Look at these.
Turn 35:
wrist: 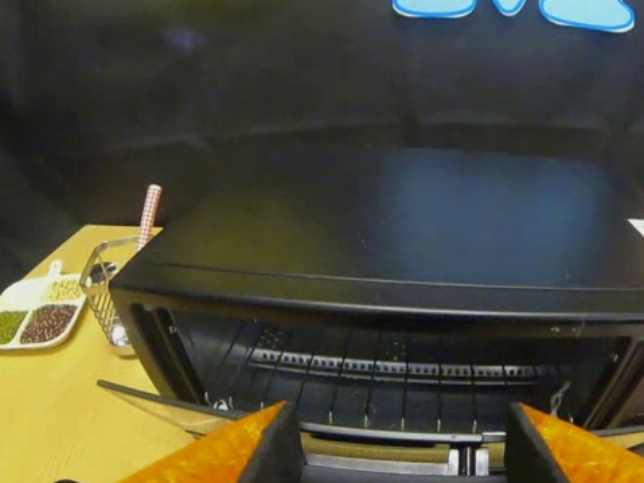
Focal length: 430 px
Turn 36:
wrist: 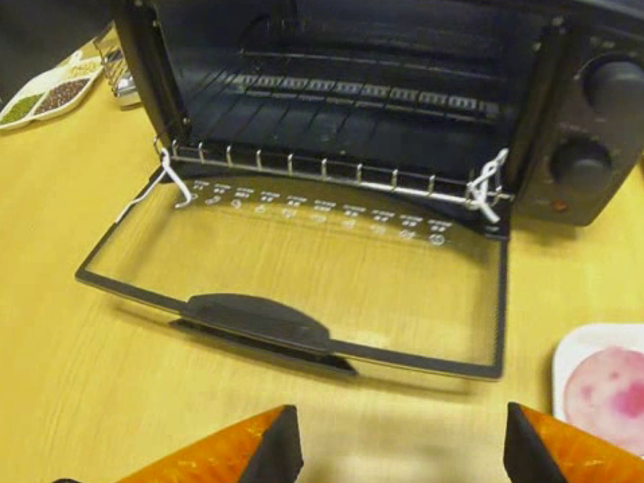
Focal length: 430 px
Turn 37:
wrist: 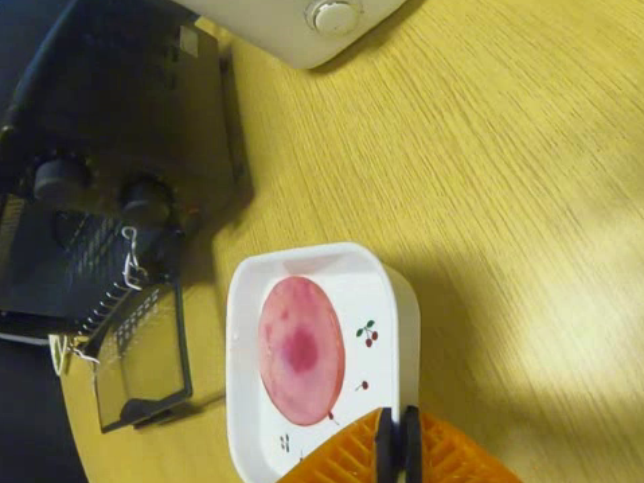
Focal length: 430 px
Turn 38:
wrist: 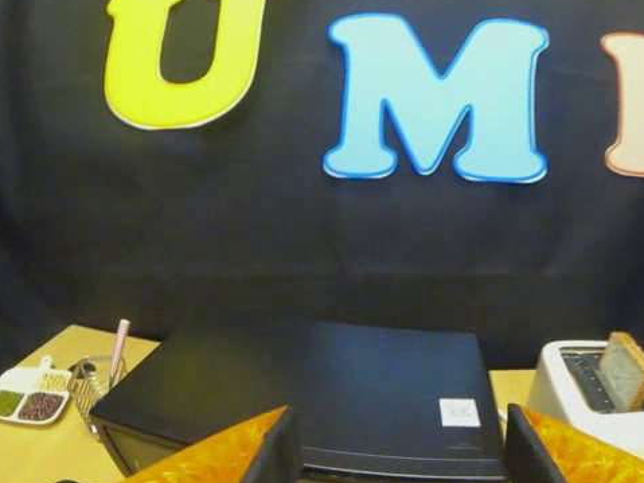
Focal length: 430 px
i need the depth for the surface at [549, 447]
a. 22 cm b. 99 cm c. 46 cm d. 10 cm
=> d
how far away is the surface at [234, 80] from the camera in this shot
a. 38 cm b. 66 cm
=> b
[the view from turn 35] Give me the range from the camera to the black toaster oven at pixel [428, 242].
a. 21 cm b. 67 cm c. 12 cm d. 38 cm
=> a
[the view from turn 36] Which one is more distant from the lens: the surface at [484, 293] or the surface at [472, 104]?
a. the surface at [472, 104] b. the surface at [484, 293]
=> a
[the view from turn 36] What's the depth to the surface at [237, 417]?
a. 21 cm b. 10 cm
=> a
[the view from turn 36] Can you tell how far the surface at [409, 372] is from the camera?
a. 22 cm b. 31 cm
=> a
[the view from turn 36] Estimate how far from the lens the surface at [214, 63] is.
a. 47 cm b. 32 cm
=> b
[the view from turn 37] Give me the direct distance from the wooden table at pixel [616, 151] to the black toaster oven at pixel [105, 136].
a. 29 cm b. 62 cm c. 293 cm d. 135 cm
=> a
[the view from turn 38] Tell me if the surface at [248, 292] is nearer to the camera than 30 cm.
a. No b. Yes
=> a
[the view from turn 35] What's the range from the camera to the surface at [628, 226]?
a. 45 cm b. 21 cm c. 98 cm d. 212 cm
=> b
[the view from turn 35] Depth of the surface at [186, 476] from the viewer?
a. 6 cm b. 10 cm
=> b
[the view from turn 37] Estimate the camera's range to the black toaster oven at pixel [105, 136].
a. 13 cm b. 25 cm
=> b
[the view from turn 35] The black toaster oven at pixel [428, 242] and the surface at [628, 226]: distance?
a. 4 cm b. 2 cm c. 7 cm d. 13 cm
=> d
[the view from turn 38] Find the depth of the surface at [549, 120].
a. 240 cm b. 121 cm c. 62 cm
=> c
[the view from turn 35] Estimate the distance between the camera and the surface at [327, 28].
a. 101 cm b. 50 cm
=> b
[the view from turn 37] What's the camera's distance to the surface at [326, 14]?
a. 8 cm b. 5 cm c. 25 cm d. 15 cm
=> c
